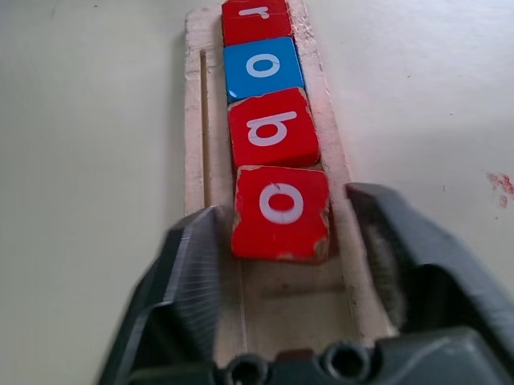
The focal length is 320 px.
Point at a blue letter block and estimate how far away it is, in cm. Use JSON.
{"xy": [261, 67], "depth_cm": 13.1}
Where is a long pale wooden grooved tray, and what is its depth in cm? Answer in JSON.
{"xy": [281, 306], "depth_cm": 10.1}
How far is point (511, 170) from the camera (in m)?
0.115
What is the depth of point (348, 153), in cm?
12.4
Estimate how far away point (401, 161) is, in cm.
12.2
